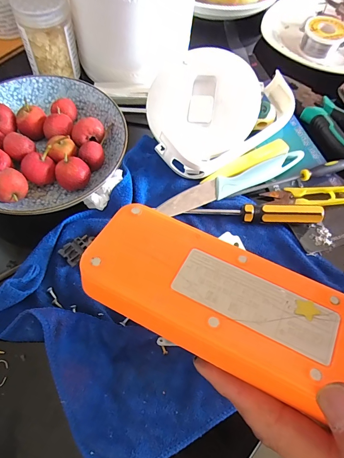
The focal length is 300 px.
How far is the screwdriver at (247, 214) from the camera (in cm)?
29.8
